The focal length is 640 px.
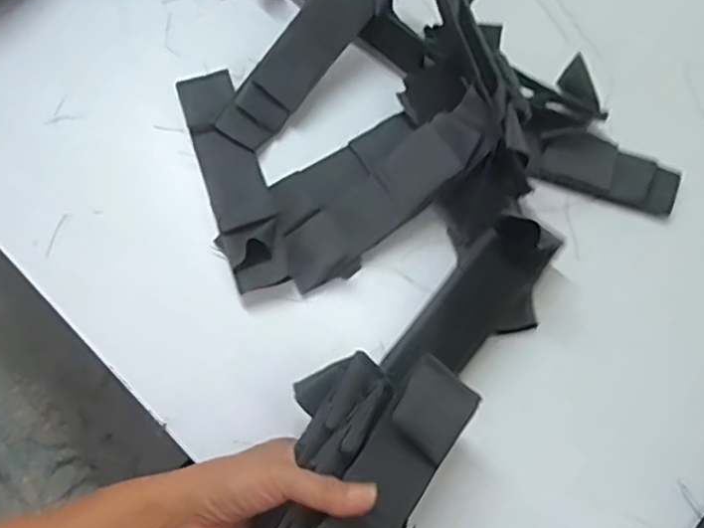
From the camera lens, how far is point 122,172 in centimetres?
52.8

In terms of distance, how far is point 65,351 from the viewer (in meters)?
1.275

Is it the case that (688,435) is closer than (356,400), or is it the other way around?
(356,400)

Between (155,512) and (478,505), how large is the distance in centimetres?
23.1

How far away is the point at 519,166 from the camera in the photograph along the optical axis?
469 mm

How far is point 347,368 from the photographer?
38.3 centimetres

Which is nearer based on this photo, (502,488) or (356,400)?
(356,400)

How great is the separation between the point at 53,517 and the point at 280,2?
476 millimetres

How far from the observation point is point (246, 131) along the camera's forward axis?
0.529 meters

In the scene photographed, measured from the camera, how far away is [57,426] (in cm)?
124.0

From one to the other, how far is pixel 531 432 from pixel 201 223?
29.6 cm

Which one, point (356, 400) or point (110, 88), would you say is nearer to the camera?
point (356, 400)

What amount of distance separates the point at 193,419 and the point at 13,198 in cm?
24.2

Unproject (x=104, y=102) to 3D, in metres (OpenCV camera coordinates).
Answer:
(-0.214, -0.137, 0.559)

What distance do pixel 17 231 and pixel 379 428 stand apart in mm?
339

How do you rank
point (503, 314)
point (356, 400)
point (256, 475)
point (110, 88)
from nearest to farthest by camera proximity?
point (256, 475)
point (356, 400)
point (503, 314)
point (110, 88)

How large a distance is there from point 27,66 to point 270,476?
0.451 metres

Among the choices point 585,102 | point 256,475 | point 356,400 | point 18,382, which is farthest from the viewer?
point 18,382

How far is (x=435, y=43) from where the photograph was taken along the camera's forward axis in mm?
528

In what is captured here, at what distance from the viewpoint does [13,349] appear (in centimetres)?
127.2

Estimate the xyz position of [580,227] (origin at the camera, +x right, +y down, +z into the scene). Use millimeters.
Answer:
(177, -27, 512)

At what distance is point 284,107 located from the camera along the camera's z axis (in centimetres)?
53.6

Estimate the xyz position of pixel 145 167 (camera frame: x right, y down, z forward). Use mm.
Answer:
(-170, -77, 528)
